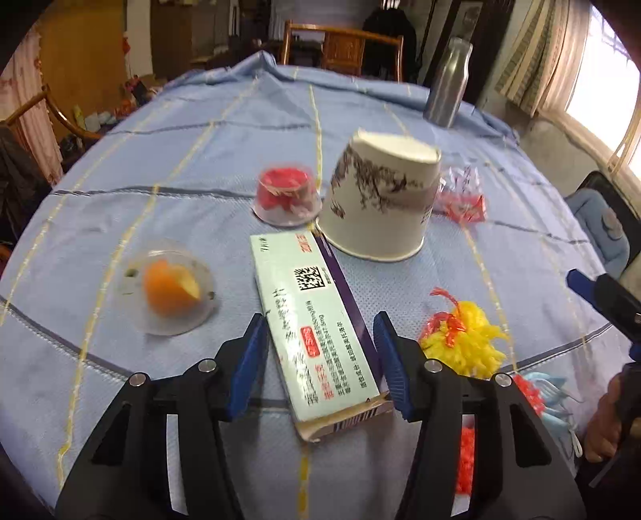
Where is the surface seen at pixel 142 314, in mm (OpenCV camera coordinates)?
(-115, 37, 125)

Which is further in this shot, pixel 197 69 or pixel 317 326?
pixel 197 69

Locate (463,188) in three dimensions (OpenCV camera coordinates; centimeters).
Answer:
(13.7, -6.6, 20.4)

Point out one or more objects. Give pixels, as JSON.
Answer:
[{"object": "overexposed window", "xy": [609, 76]}]

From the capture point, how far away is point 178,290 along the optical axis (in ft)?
0.38

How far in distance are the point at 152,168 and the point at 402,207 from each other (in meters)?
0.26

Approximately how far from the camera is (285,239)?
0.14 m

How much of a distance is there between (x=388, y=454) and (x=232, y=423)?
84 mm

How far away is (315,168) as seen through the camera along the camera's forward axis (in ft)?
0.79

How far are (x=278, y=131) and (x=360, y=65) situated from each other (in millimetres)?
965

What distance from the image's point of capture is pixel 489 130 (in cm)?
43.3

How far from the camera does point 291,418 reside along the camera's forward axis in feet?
0.35

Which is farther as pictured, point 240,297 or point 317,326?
point 240,297

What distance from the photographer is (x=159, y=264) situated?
112 mm

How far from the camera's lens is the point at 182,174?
21.5 centimetres

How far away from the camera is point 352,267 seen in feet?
0.56

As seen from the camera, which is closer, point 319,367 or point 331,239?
point 319,367

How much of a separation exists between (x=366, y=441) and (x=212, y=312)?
0.12 m
